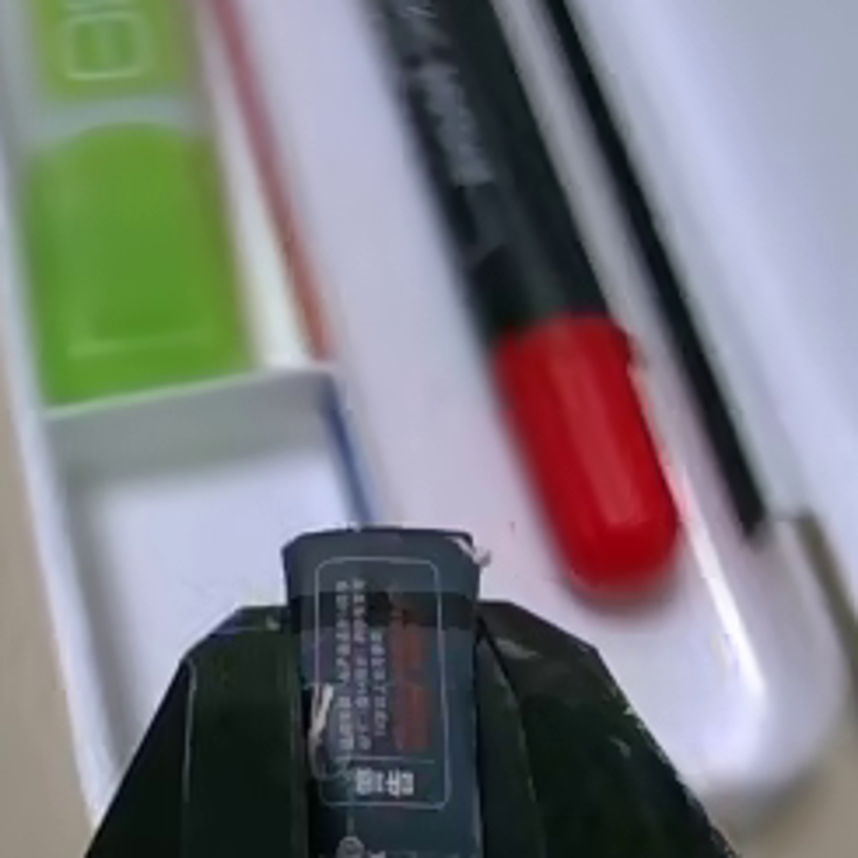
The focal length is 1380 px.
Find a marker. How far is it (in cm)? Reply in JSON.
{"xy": [558, 348], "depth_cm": 17.0}
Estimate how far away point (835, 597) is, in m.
0.17
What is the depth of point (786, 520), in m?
0.17
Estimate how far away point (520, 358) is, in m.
0.17
